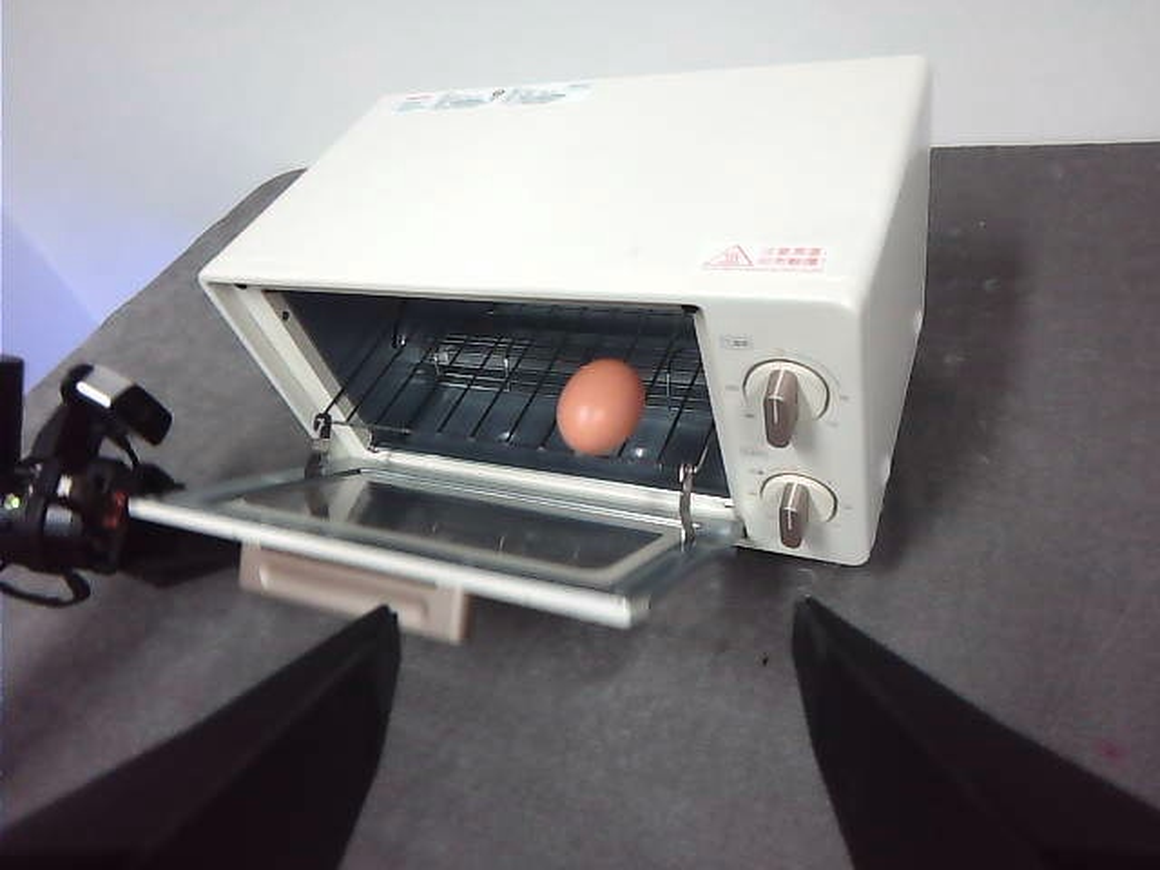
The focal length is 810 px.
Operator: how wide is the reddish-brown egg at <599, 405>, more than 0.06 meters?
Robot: no
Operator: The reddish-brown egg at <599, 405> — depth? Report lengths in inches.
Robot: 16.5 inches
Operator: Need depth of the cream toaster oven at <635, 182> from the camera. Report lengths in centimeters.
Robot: 40.6 centimeters
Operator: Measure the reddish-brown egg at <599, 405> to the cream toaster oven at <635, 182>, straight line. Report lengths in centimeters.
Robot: 11.2 centimeters
